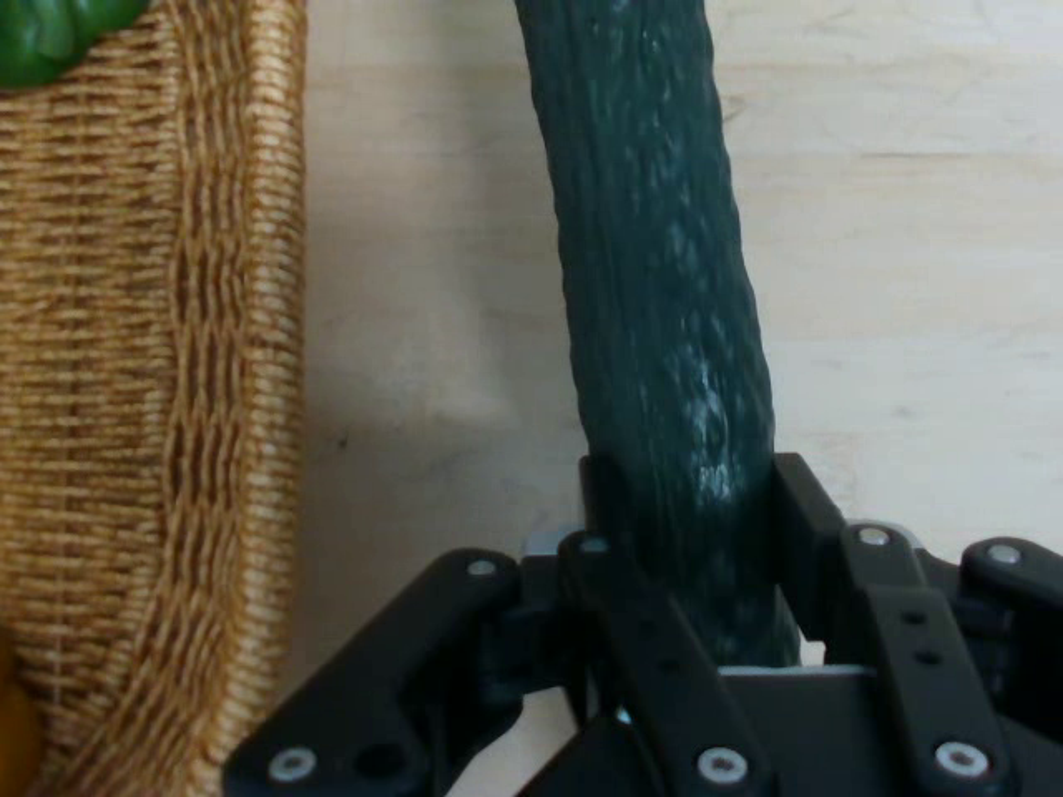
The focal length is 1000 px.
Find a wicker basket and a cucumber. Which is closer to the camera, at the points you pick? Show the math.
Wicker basket: at (153, 166), depth ~ 25.6 cm
Cucumber: at (670, 366), depth ~ 17.9 cm
Compare the depths: 17.9 < 25.6
Closer: cucumber
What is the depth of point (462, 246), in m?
0.27
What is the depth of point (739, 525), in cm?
17.9
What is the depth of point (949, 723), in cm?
9.8
